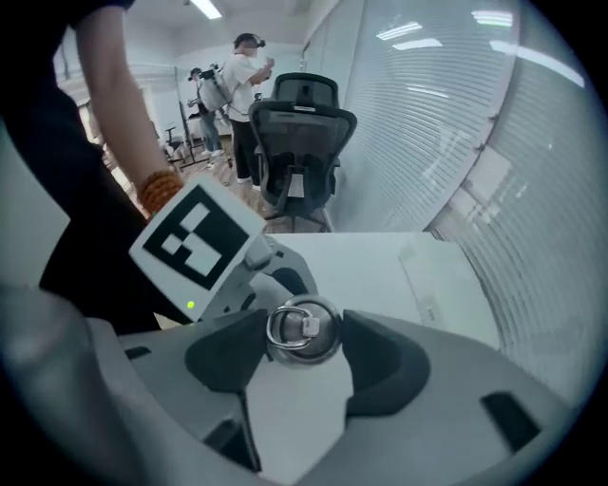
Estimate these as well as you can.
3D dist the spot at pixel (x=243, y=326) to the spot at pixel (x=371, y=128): 1.022 m
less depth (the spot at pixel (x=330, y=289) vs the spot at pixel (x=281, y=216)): the spot at pixel (x=330, y=289)
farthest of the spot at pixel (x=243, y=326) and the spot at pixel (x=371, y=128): the spot at pixel (x=371, y=128)
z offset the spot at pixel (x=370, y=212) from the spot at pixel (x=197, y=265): 0.728 m
